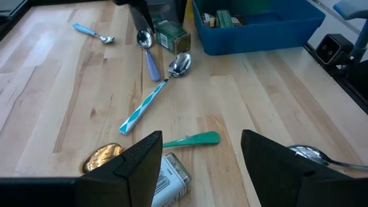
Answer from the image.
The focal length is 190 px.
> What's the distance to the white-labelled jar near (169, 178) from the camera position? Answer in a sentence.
The white-labelled jar near (169, 178) lies at roughly 0.202m from the camera.
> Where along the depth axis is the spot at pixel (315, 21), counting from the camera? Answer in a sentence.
From the lens, the spot at pixel (315, 21) is about 0.366m away.
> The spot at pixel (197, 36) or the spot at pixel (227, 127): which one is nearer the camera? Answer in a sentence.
Depth-wise, of the spot at pixel (197, 36) and the spot at pixel (227, 127), the nearer is the spot at pixel (227, 127).
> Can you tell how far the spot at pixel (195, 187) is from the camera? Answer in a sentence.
Looking through the camera, the spot at pixel (195, 187) is about 0.236m away.
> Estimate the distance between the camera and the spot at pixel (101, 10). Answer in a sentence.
The distance between the camera and the spot at pixel (101, 10) comes out to 0.561m.
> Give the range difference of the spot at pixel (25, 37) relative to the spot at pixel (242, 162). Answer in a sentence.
Behind the spot at pixel (242, 162), at a greater camera distance, sits the spot at pixel (25, 37), by 0.222m.
